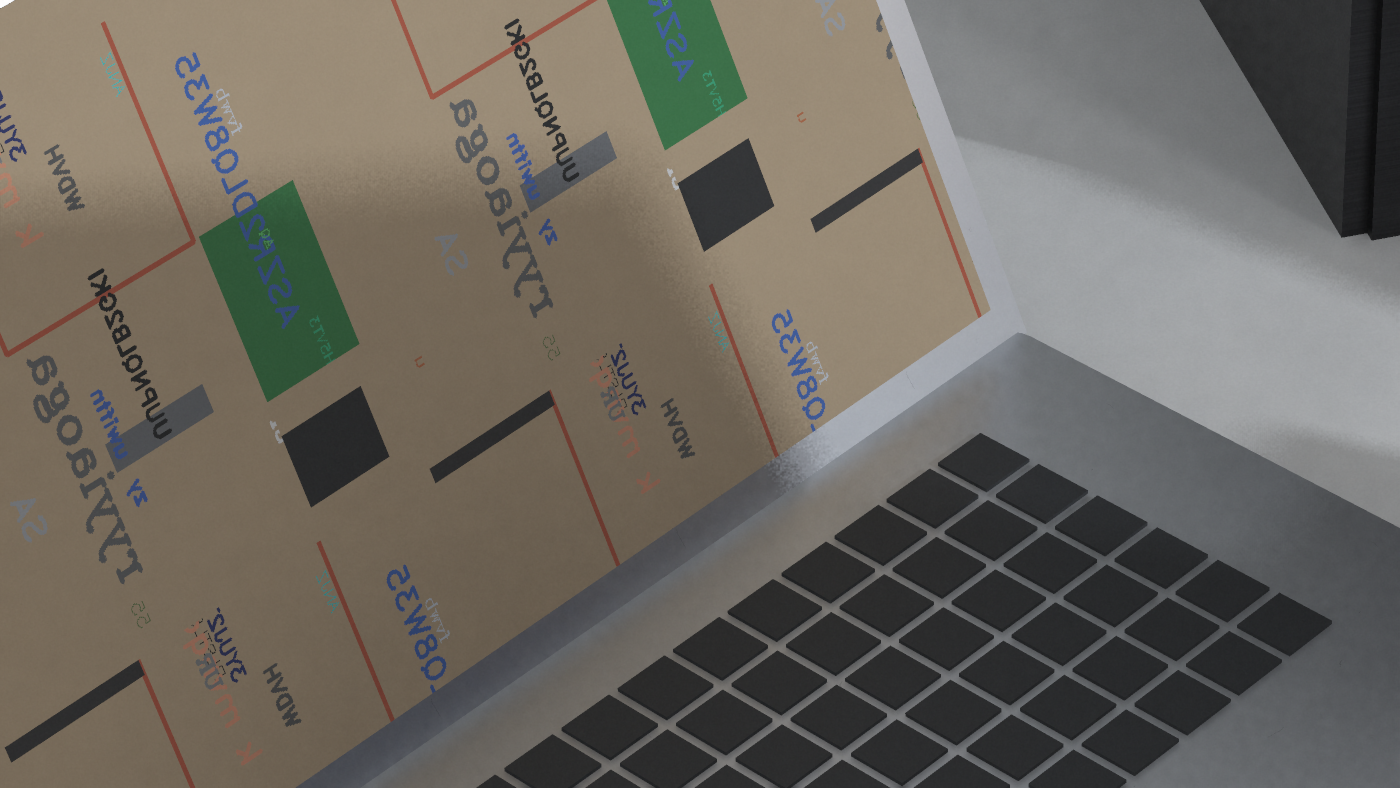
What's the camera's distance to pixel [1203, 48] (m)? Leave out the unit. 1.60
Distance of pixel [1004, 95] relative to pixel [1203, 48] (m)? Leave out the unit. 0.06
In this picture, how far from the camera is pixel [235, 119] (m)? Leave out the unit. 1.32
